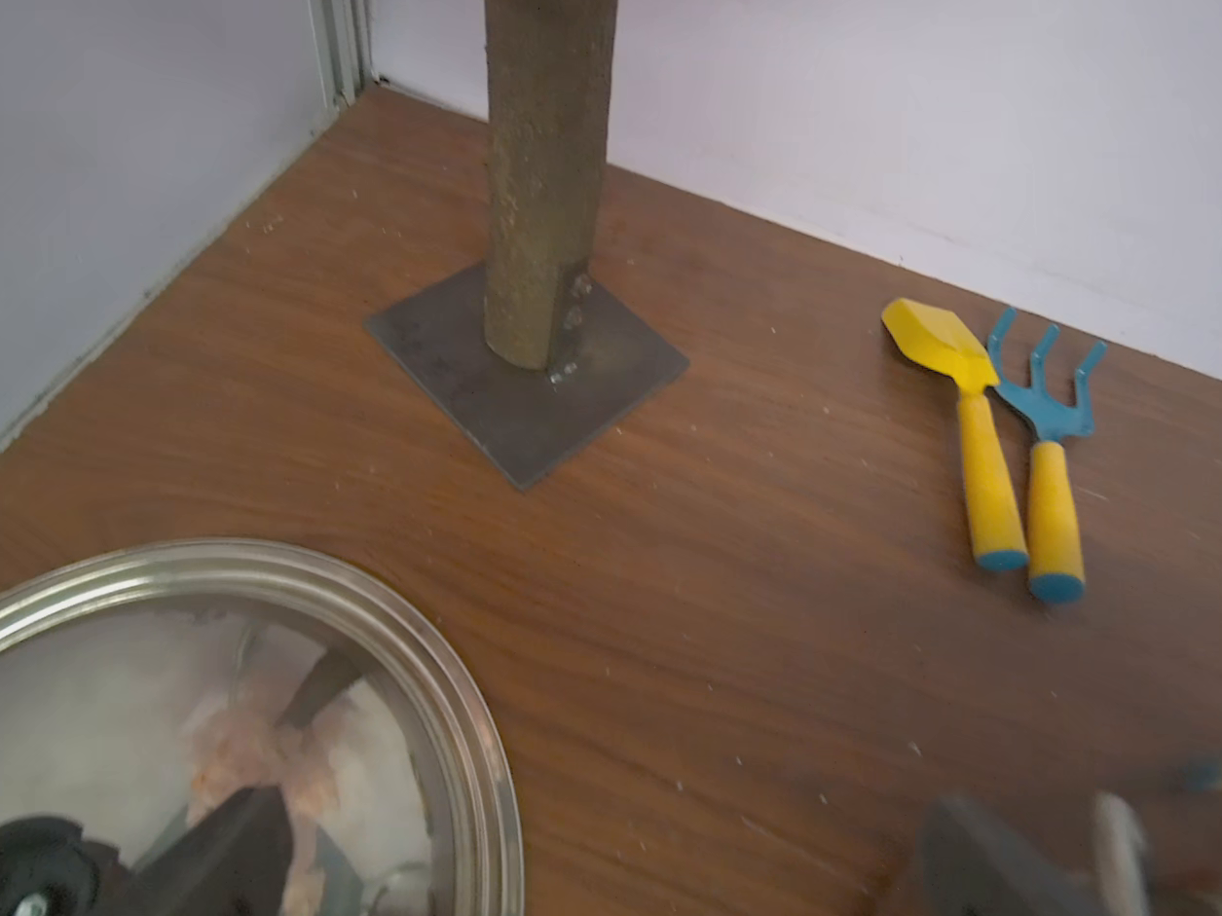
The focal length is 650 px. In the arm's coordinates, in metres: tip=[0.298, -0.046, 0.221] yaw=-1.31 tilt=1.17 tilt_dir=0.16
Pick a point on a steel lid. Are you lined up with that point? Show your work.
Steel lid: at (80, 706)
Going straight down, the gripper lands at: (468, 909)
Error right in the image ≈ -0.155 m
Error up in the image ≈ 0.056 m
Image right, in the arm's axes = (cos(yaw), sin(yaw)) = (cos(-1.31), sin(-1.31)) = (0.258, -0.966)
Image up, in the arm's axes = (-sin(yaw), cos(yaw)) = (0.966, 0.258)
Move = error right · image right + error up · image up = -0.155 · (0.258, -0.966) + 0.056 · (0.966, 0.258) = (0.014, 0.164) m
Goal = tip + move = (0.298, -0.046) + (0.014, 0.164) = (0.312, 0.118) m
Length of the move = √(0.014² + 0.164²) = 0.165 m
Lined up (within 0.02 m)? 0.165 ≥ 0.02, so no
